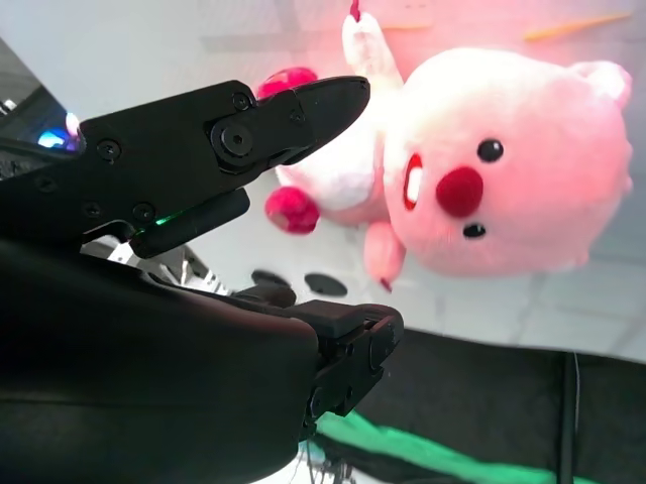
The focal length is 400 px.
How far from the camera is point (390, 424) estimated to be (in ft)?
2.203

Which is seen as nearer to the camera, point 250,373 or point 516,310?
point 250,373

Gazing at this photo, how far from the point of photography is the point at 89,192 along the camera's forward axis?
2.52 inches

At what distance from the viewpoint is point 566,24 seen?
0.190 m

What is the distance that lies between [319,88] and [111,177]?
5.4cm

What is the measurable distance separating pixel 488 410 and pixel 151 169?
690mm

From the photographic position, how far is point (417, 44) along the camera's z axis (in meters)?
0.219

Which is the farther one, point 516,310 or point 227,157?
point 516,310

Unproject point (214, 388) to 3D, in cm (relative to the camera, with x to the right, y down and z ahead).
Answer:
(-1.9, 2.5, 6.9)

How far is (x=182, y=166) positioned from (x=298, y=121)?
0.101 feet

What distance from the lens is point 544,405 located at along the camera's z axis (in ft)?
2.014

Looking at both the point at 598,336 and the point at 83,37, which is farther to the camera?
the point at 598,336

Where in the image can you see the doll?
[485,171]

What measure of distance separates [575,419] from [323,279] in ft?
1.531

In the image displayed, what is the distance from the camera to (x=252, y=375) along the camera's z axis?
7.4 centimetres

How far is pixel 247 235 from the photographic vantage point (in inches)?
17.56

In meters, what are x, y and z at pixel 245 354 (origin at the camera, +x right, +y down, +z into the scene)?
(-0.015, 0.020, 0.072)

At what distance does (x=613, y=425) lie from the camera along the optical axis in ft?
2.006
